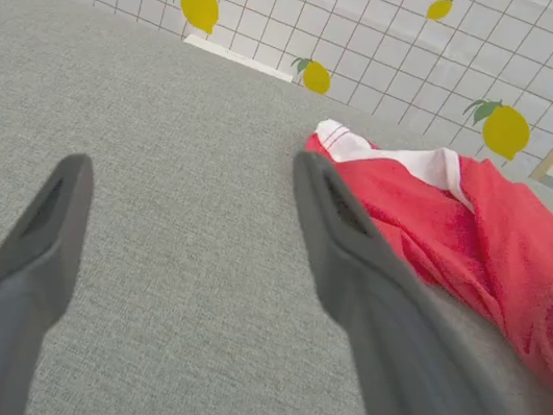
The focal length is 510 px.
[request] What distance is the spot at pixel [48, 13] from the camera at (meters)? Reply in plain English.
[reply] The estimated depth of the spot at pixel [48, 13] from the camera is 0.385 meters.
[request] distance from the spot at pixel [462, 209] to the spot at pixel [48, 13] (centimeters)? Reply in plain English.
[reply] The segment joining the spot at pixel [462, 209] and the spot at pixel [48, 13] has a length of 33.8 centimeters.
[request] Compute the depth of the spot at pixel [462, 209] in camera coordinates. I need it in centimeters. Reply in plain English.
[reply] The spot at pixel [462, 209] has a depth from the camera of 33.7 centimeters.
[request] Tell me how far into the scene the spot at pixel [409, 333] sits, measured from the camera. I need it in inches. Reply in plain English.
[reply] The spot at pixel [409, 333] is at a depth of 3.0 inches.
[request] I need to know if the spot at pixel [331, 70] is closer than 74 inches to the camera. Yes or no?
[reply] Yes
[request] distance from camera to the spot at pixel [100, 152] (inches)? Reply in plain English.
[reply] From the lens, the spot at pixel [100, 152] is about 11.0 inches away.
